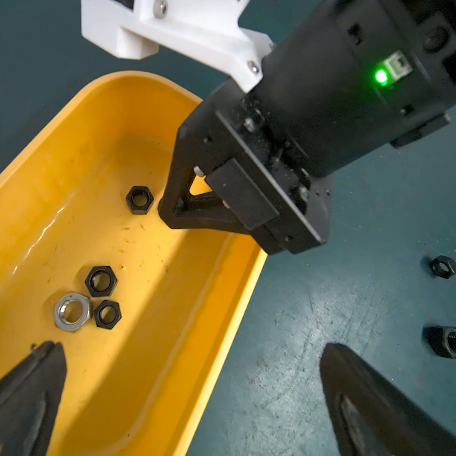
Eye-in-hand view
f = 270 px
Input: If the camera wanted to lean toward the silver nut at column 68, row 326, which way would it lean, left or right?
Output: left
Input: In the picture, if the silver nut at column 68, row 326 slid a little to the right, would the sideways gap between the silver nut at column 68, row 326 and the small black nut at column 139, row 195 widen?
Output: no
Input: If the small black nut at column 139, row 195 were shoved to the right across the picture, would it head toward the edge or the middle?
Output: the middle
